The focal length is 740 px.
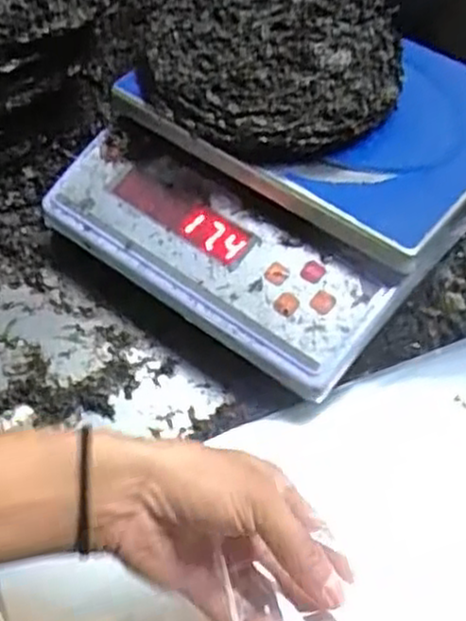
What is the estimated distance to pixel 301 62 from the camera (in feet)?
1.889

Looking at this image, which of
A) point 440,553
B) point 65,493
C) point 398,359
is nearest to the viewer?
point 65,493

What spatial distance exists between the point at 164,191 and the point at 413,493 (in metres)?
0.293

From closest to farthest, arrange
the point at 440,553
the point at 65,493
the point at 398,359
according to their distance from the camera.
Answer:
the point at 65,493 → the point at 440,553 → the point at 398,359

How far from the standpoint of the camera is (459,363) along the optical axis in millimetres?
555

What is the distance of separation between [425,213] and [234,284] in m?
0.140

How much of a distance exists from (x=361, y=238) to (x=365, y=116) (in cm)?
8.9

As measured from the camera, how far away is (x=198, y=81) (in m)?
0.559

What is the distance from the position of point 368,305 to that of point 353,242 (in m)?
0.050

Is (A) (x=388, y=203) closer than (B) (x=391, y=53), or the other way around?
(A) (x=388, y=203)

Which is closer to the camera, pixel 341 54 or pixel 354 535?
pixel 354 535

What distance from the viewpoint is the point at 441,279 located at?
61.9 centimetres

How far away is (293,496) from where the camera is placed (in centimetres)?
38.1

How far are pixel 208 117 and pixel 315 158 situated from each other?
0.269ft

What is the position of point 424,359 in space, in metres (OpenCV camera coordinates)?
(0.144, 0.038, 0.557)

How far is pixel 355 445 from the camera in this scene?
52.1 centimetres

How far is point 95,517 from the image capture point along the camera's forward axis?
328mm

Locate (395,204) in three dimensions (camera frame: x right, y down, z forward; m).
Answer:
(0.112, -0.072, 0.524)

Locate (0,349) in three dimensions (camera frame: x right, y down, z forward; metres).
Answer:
(-0.181, 0.030, 0.566)

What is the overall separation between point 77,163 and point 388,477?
34.3 cm

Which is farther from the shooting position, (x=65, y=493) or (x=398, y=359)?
(x=398, y=359)

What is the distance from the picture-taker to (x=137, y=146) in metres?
0.593

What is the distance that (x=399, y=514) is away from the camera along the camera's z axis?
0.503 metres
